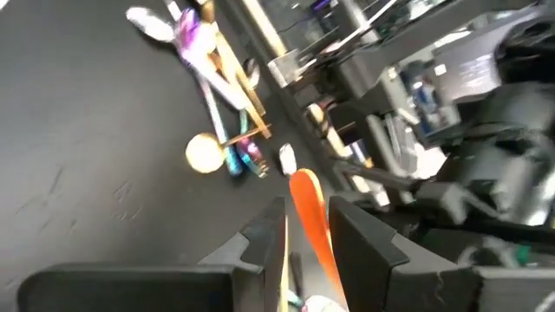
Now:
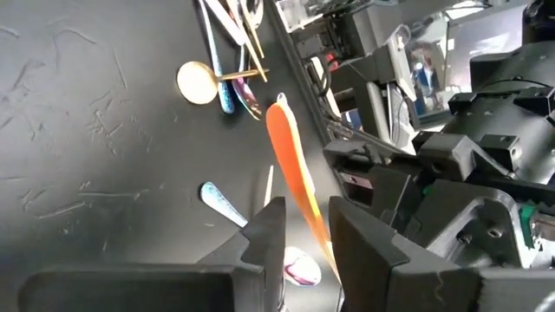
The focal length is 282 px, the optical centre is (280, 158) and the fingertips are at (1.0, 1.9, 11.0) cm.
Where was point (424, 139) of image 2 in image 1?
[417, 188]
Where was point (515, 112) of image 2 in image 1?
[496, 154]
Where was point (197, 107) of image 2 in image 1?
[207, 175]
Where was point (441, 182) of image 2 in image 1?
[437, 231]
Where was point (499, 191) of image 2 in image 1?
[491, 237]
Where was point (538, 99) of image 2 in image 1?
[512, 141]
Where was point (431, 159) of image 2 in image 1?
[425, 208]
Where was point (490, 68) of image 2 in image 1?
[472, 107]
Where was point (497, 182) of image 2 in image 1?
[489, 225]
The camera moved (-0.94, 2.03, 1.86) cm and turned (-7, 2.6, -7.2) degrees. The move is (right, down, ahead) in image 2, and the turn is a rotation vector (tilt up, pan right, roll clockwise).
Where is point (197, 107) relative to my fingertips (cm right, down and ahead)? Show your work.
In image 1: (207, 175)
Lens distortion: small
Without the rotation = (207, 175) rotated by (7, -2.6, 7.2) degrees = (194, 130)
Shift in y = 130 − 107 = 23 px
Pixels from centre = 130 − 158 = -28 px
Depth = (focal length × move down − pixels from centre × move ahead) ÷ shift = (282 × 2.03 − (-28) × 1.86) ÷ 23 = (572.46 − (-52.08)) ÷ 23 = 624.54 ÷ 23 = 27.2 cm
Right of the camera = (x − centre x) × depth ÷ focal length = (197 − 280) × 27.2 ÷ 282 = -8.0 cm
Down from the camera = (y − centre y) × depth ÷ focal length = (107 − 158) × 27.2 ÷ 282 = -4.9 cm
Offset = (right, down, depth) − fingertips = (-8.0, -4.9, 27.2) − (1.0, 1.9, 11.0) = (-9.0, -6.8, 16.2) cm
Is that point where the fingertips would close? no
